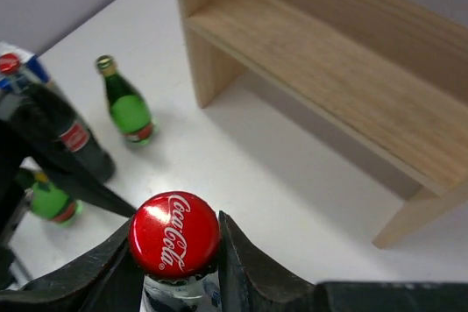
> For my depth test, please say which of the Coca-Cola bottle near 60,121 and the red cap near 174,236 is the farther object.
the Coca-Cola bottle
> Could you tell me the width of the red cap near 174,236?
2.8 cm
